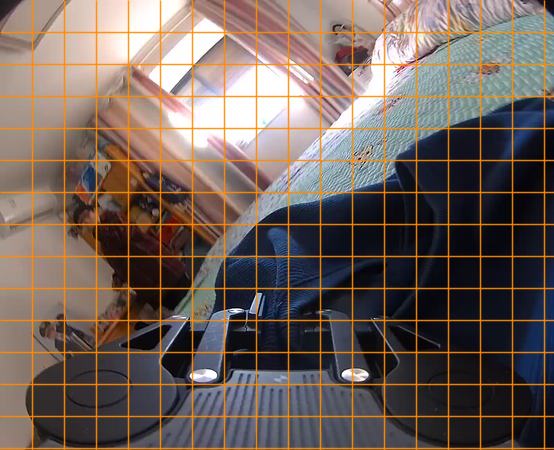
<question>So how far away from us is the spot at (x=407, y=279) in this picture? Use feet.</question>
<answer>0.4 feet.</answer>
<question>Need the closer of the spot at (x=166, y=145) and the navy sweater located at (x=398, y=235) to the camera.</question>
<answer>the navy sweater located at (x=398, y=235)</answer>
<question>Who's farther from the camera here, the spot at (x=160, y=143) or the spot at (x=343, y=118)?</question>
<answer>The spot at (x=160, y=143) is deeper.</answer>
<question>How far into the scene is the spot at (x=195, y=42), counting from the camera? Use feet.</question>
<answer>The depth is 7.1 feet.</answer>
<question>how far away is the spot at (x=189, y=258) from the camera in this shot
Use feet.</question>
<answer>Somewhere near 7.4 feet.</answer>
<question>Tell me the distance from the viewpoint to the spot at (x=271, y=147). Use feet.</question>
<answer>7.8 feet or so.</answer>
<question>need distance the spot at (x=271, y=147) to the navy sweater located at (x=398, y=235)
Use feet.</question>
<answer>Best guess: 7.8 feet.</answer>
